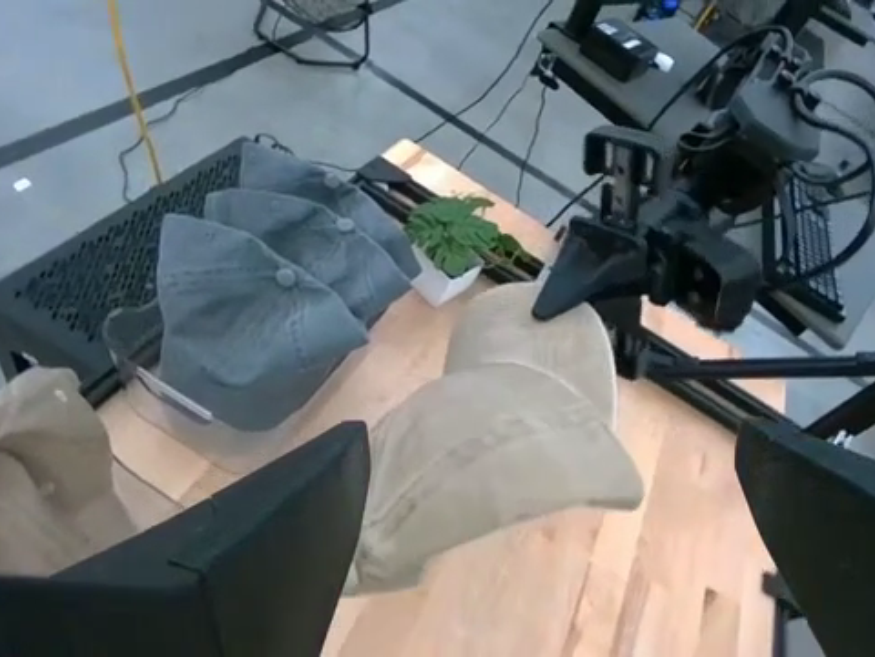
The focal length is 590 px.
**Across the image, toward the cap at (261, 329), which way does the tan hat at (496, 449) need to go? Left or right?
[A] right
[B] left**
[B]

**If the gripper picked up the cap at (261, 329), would it bring it closer to the camera or farther from the camera to place it at the tan hat?
[A] closer
[B] farther**
[A]

**Judging by the image, which way, down or up, should the tan hat go to reach the cap at (261, 329)?
[A] up
[B] down**
[A]

